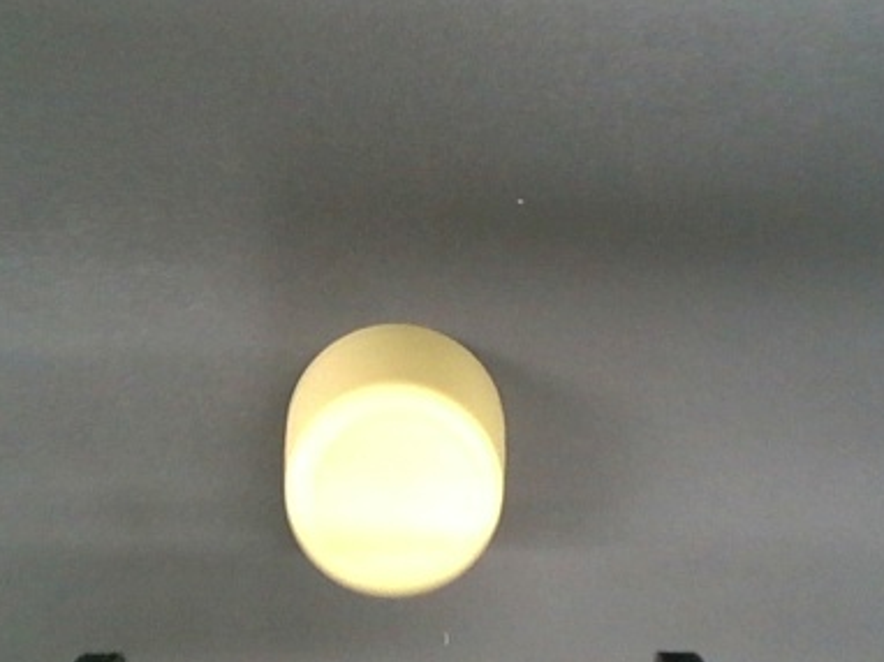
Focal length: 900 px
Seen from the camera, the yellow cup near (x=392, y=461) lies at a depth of 0.228 meters.
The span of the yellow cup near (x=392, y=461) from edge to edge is 0.058 meters.
